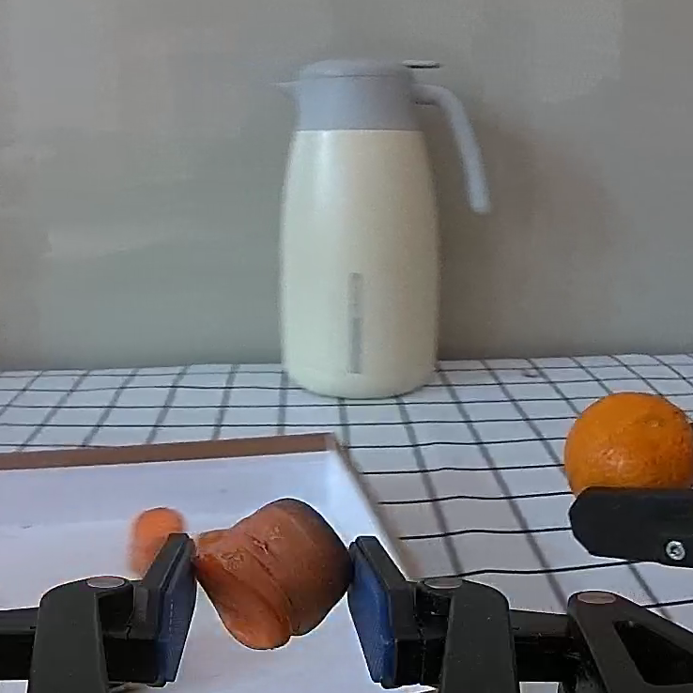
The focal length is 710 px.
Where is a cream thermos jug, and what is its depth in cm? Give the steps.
Pixel: (360, 250)
Edge pixels: (384, 62), (384, 395)
Span in pixels = 395 − 62 = 333 px
True span ≈ 26.8 cm
Depth = focal length × true span ÷ span in pixels = 710 × 26.8 ÷ 333 = 57.1 cm
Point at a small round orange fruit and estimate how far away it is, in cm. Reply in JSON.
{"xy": [631, 440], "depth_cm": 17.1}
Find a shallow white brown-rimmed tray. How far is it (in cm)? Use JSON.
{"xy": [16, 525], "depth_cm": 38.3}
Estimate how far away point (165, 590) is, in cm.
11.3
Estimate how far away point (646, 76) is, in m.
0.586
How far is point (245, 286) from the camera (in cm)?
66.8
